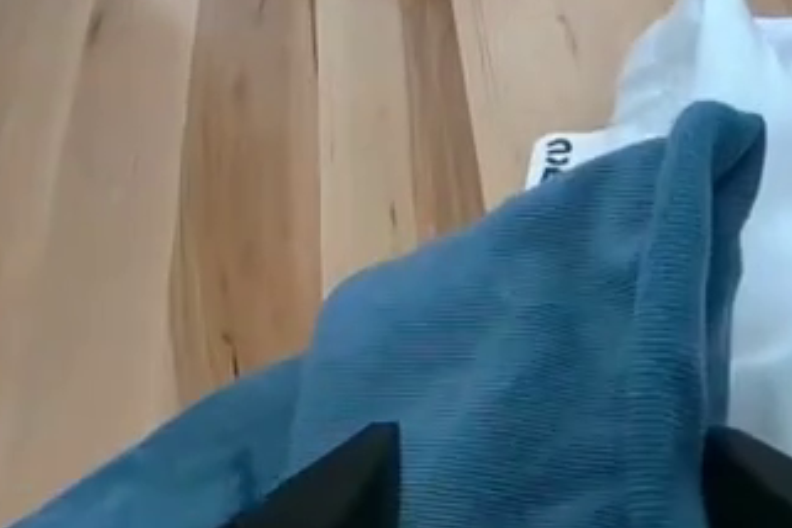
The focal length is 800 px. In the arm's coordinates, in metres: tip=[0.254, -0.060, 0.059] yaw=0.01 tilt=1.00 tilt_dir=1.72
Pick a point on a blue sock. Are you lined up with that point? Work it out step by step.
Blue sock: at (526, 420)
Spot straight below the gripper: (556, 477)
Error right in the image ≈ -0.002 m
Error up in the image ≈ 0.003 m
Image right, in the arm's axes = (cos(yaw), sin(yaw)) = (cos(0.01), sin(0.01)) = (1.000, 0.010)
Image up, in the arm's axes = (-sin(yaw), cos(yaw)) = (-0.010, 1.000)
Move = error right × image right + error up × image up = -0.002 × (1.000, 0.010) + 0.003 × (-0.010, 1.000) = (-0.002, 0.003) m
Goal = tip + move = (0.254, -0.060) + (-0.002, 0.003) = (0.252, -0.057) m
Length of the move = √((-0.002)² + 0.003²) = 0.004 m
Lined up (within 0.02 m)? 0.004 < 0.02, so yes
